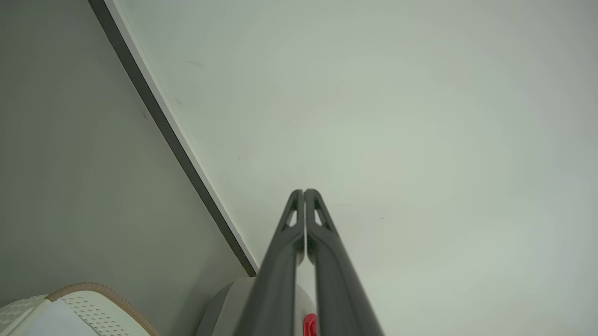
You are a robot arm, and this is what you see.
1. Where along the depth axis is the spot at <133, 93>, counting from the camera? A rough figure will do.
0.60 metres.
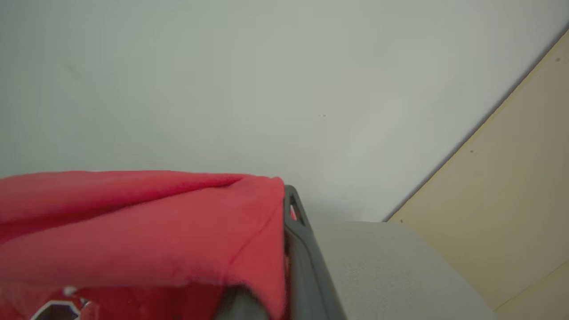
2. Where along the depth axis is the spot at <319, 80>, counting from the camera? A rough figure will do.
0.46 metres.
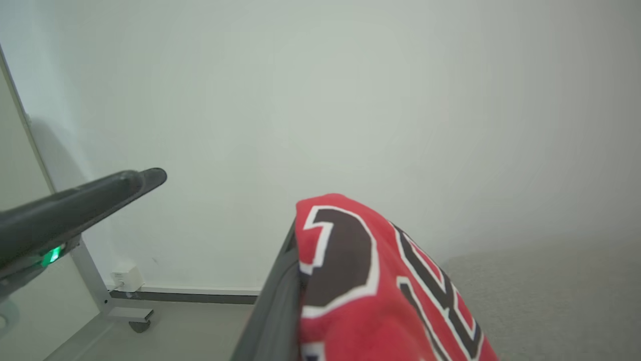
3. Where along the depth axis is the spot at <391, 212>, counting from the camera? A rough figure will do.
0.65 metres.
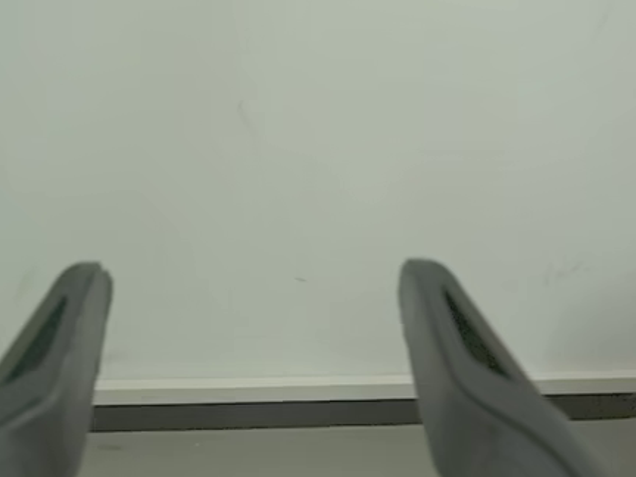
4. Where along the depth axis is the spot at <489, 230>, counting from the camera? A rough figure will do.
0.76 metres.
